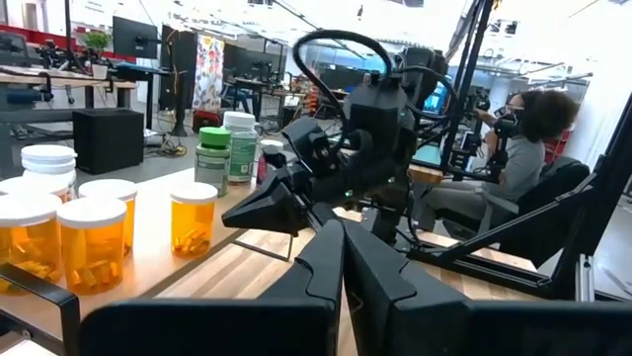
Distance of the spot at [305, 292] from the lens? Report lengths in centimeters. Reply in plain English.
The camera is separated from the spot at [305, 292] by 6.0 cm.
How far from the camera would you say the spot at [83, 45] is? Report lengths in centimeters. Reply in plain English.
The camera sees the spot at [83, 45] at a depth of 335.8 cm.
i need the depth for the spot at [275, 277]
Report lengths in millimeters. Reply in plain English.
The estimated depth of the spot at [275, 277] from the camera is 561 mm.
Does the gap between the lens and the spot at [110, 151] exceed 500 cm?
no
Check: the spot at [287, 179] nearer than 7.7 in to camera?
no
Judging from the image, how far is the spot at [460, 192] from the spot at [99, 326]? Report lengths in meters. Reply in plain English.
Straight-line distance, the spot at [460, 192] to the spot at [99, 326]: 2.015 m.
